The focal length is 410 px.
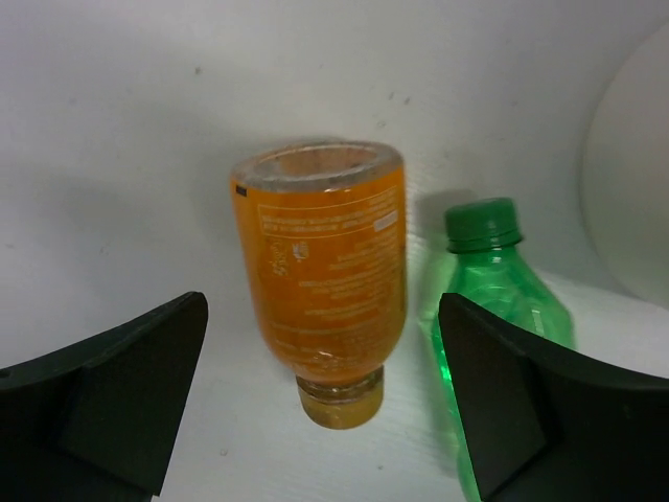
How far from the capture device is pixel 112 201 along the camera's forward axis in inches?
7.36

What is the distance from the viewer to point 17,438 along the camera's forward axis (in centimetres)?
6.4

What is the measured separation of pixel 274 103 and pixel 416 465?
8.16 inches

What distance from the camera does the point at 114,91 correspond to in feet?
0.586

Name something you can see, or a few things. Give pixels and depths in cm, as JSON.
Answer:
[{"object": "green bottle", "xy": [498, 298], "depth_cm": 17.6}, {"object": "bin wall", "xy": [627, 188], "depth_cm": 17.5}, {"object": "orange bottle", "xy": [323, 272], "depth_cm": 13.4}]

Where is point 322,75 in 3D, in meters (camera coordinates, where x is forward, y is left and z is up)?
(0.187, 0.007, 0.083)

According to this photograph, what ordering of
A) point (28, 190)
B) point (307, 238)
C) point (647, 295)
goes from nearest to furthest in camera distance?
point (307, 238) < point (28, 190) < point (647, 295)

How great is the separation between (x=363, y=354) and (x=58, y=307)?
0.150 metres

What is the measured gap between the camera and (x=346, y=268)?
0.135 m

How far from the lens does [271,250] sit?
5.32 inches

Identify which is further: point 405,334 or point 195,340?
point 405,334

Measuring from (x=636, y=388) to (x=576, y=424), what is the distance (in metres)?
0.012

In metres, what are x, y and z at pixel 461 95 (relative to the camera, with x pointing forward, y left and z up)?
(0.195, -0.060, 0.077)

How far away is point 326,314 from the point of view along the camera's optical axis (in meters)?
0.141

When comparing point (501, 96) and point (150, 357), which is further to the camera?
point (501, 96)

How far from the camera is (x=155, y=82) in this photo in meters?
0.180

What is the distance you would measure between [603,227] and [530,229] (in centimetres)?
3.3

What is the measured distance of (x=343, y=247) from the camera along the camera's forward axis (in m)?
0.132
